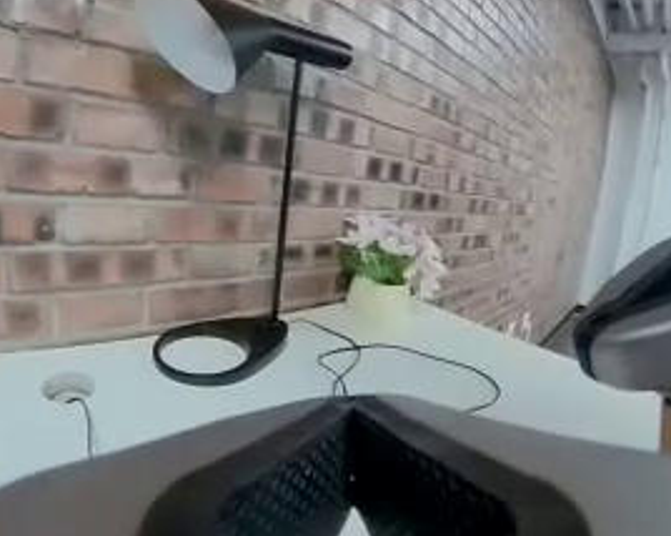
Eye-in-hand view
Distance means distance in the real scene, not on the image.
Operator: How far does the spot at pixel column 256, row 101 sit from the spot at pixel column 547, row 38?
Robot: 1.460 metres
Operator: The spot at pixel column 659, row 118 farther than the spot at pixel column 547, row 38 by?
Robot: 1.162 metres
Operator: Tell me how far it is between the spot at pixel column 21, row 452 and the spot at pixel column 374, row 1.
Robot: 0.827 metres
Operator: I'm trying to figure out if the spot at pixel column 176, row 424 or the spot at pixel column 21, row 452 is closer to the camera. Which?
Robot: the spot at pixel column 21, row 452
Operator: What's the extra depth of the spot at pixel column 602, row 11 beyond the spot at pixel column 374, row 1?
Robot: 1.420 metres
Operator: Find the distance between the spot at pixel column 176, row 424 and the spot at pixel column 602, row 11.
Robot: 3.359 metres
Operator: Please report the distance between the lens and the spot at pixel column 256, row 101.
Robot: 0.518 metres
